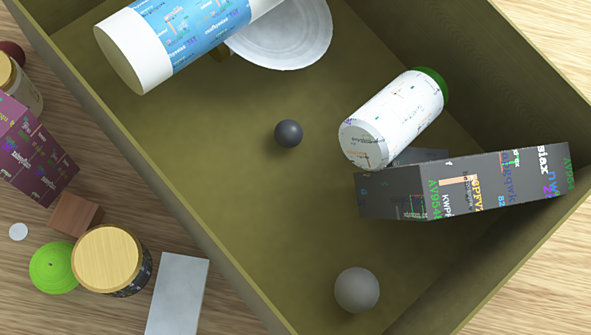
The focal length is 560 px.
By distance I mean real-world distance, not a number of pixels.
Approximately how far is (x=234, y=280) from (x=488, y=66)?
39.8 cm

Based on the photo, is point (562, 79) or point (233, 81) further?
point (233, 81)

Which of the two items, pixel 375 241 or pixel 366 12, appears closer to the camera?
pixel 375 241

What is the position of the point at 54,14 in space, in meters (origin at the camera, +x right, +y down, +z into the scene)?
(-0.317, -0.201, 0.741)

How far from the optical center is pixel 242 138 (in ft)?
2.520

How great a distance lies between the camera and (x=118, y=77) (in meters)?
0.768

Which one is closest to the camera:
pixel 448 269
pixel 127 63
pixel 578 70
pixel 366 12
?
pixel 127 63

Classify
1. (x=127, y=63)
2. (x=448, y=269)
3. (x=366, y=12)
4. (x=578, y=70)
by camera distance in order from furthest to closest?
1. (x=578, y=70)
2. (x=366, y=12)
3. (x=448, y=269)
4. (x=127, y=63)

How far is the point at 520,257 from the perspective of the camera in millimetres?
555

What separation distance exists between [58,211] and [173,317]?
0.612 ft

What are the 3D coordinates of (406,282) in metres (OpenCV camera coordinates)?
(0.147, 0.152, 0.745)

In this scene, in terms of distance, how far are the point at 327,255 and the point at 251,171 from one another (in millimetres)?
150

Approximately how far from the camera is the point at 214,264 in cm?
71.2

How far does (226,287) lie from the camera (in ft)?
2.344

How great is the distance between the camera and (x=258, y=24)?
0.751 metres

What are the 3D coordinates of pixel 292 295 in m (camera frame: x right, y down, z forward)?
(-0.004, 0.164, 0.720)

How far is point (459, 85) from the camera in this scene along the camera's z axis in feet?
2.488

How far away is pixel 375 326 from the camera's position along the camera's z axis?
0.723m

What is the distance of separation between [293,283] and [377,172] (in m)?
0.185

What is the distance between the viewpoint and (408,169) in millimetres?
590

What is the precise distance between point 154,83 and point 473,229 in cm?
46.7

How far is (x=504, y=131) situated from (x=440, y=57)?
0.130m
